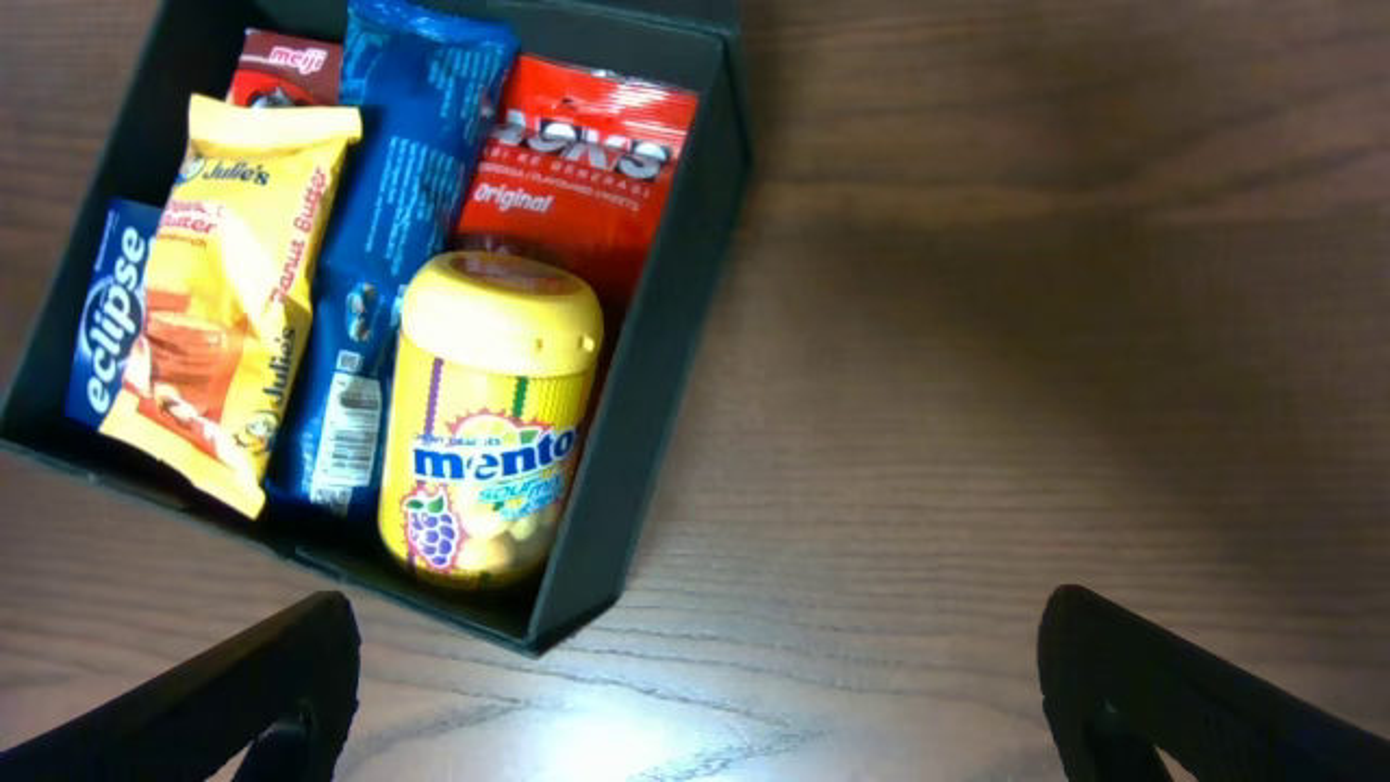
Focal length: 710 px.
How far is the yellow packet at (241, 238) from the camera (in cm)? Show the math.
Physical span ≈ 11.4 cm
Endpoints: (180, 473), (276, 109)
Span in pixels = √((276 − 180)² + (473 − 109)²) = 376 px
Distance = focal length × physical span / span in pixels = 710 × 11.4 / 376 = 21.5 cm
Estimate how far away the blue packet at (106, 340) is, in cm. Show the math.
Physical span ≈ 7.4 cm
Endpoints: (85, 425), (140, 206)
Span in pixels = √((140 − 85)² + (425 − 206)²) = 226 px
Distance = focal length × physical span / span in pixels = 710 × 7.4 / 226 = 23.2 cm
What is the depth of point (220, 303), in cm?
20.7
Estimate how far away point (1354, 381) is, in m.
0.233
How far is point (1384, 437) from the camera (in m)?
0.229
